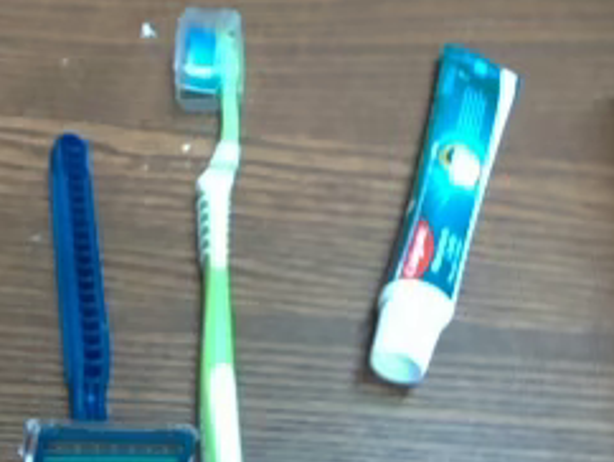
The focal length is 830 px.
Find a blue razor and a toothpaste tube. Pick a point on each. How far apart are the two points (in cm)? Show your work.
Blue razor: at (74, 453), depth: about 19.0 cm
Toothpaste tube: at (475, 92), depth: about 30.1 cm
Offset in the image plane: about 14.6 cm
Depth offset = 30.1 - 19.0 = 11.1 cm
Straight-line distance = sqrt(offset in the image plane^2 + depth offset^2) = sqrt(14.6^2 + 11.1^2) = 18.3 cm
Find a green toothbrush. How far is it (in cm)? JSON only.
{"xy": [209, 54], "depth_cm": 28.9}
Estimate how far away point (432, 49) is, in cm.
33.0
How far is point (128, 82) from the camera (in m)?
0.294
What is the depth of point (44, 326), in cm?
23.0
